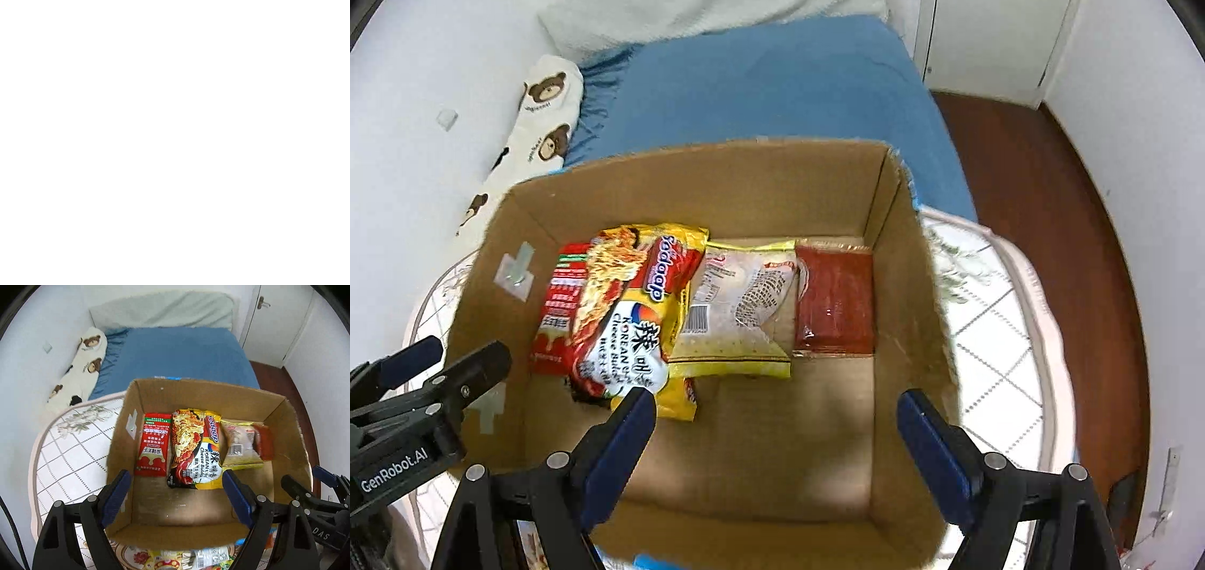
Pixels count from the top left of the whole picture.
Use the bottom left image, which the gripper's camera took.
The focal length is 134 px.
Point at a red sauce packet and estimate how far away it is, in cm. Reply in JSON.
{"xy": [153, 447], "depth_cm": 26.2}
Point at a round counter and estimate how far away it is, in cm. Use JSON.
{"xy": [72, 452], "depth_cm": 24.0}
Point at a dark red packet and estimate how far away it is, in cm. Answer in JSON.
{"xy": [266, 443], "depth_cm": 26.5}
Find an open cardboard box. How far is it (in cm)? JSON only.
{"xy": [219, 390], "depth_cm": 23.3}
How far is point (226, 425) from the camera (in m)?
0.28
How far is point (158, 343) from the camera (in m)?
0.95
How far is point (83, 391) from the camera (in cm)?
74.8
